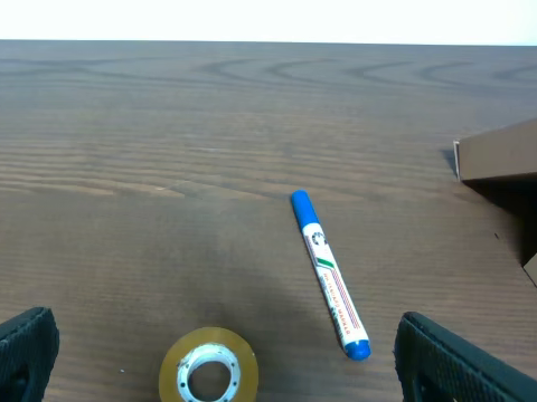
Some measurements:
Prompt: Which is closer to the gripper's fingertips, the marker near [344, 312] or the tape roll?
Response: the tape roll

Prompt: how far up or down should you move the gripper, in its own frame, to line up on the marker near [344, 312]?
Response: down 3.7 inches

